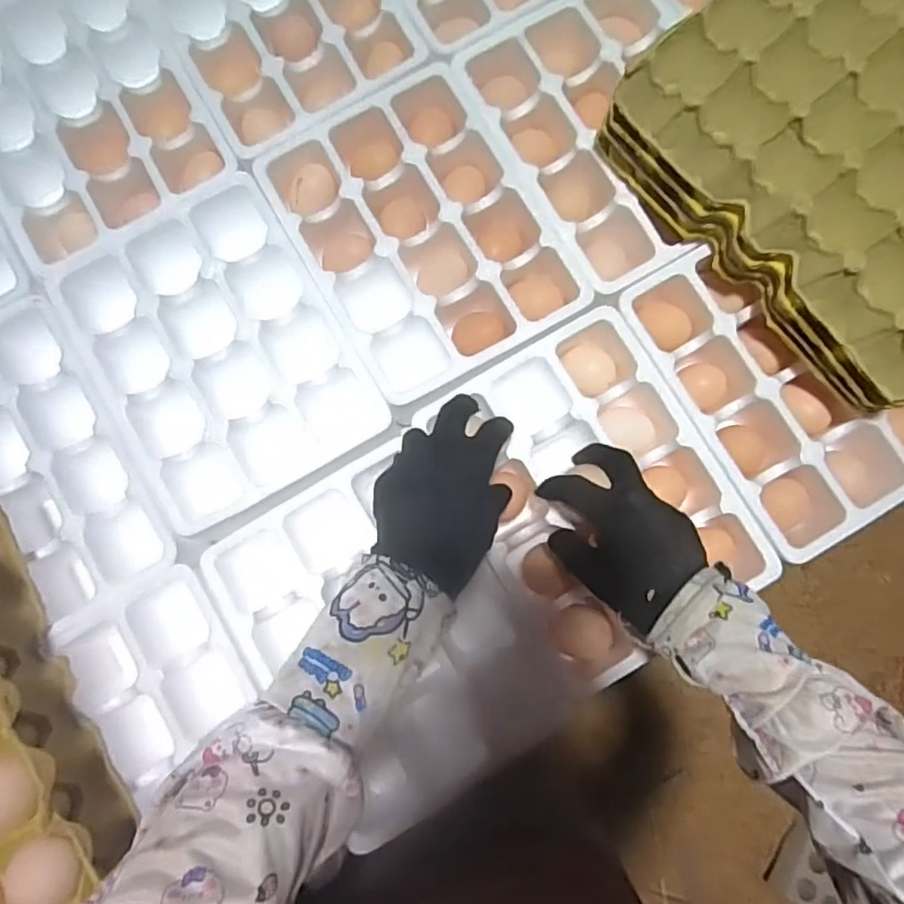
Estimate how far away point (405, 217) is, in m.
0.471
